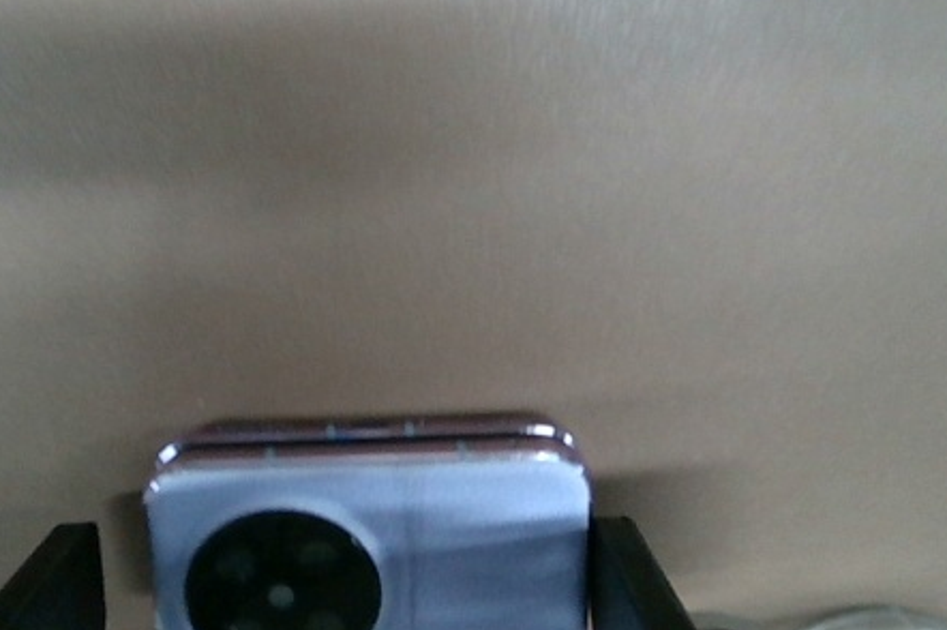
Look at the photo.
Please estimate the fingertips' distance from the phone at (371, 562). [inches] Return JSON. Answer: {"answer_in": 0.9}
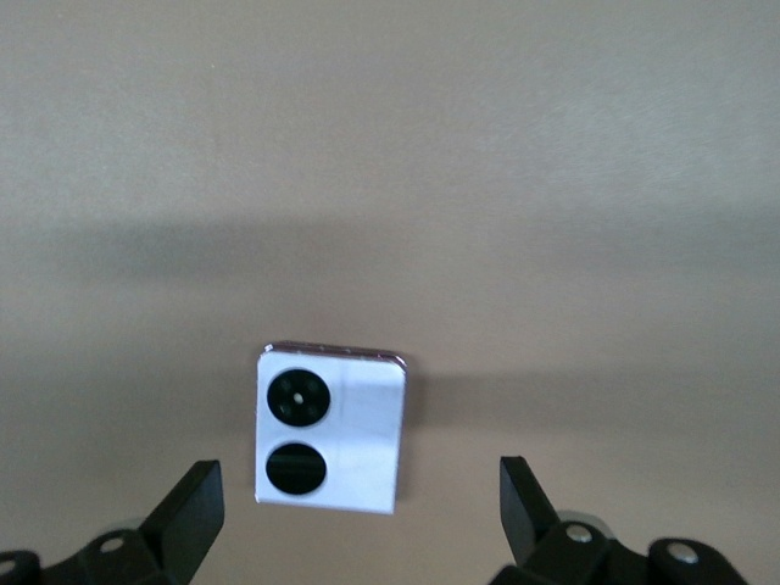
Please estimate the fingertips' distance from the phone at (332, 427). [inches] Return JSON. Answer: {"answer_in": 2.7}
